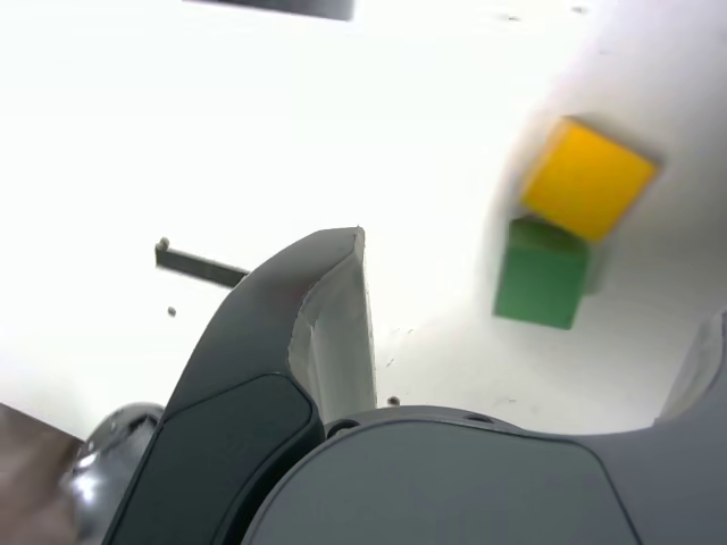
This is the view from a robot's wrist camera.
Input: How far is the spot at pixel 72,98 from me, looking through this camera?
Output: 31.6 cm
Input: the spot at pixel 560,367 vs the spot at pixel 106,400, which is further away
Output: the spot at pixel 106,400
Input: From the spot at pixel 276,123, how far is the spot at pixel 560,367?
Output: 23.3 cm
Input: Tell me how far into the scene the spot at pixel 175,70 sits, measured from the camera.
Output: 28.0 cm
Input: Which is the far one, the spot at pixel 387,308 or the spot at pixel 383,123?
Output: the spot at pixel 387,308
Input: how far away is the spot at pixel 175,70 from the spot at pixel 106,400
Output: 35.7 cm
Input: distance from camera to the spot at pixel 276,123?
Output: 27.2 cm
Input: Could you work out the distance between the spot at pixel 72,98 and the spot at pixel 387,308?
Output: 27.2 cm
